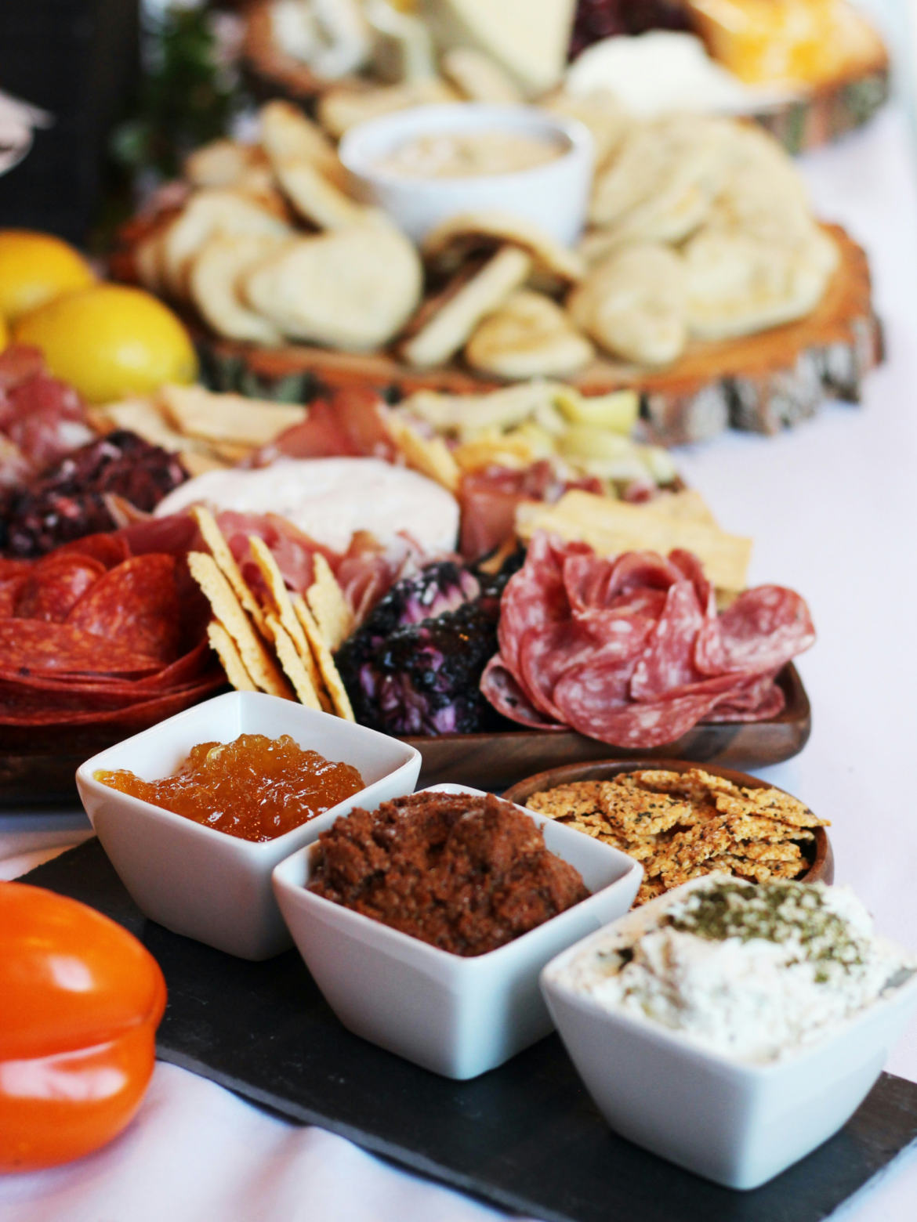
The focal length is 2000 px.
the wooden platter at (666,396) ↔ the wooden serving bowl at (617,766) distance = 34.7 cm
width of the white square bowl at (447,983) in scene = 8.0 cm
